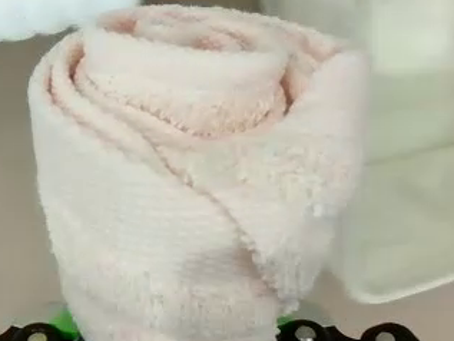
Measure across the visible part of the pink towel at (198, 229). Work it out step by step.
Actual span: about 5.5 cm
Edges: (47, 220), (333, 238)
Span in pixels = sqrt((333 - 47)^2 + (238 - 220)^2) = 287 px
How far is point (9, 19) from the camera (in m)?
0.253
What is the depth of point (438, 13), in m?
0.346
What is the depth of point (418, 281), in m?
0.294
